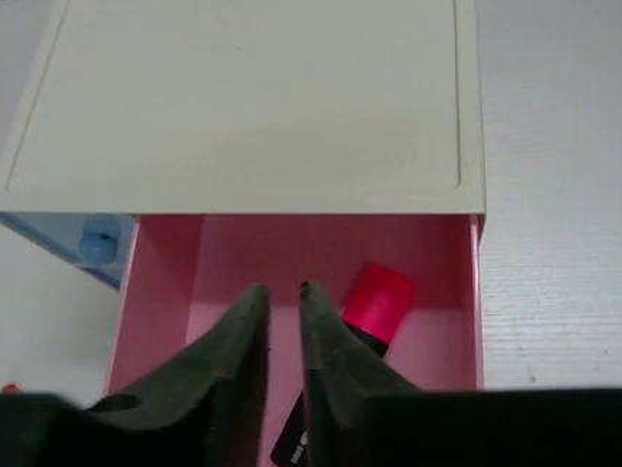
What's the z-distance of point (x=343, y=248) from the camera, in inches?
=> Somewhere near 12 in.
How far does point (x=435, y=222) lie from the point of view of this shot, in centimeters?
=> Looks like 30 cm.
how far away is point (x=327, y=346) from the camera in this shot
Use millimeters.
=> It's 98 mm away.
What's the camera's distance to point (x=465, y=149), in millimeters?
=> Roughly 232 mm.
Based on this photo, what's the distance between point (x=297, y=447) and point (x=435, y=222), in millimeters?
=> Close to 130 mm.
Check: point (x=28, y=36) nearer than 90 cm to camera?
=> Yes
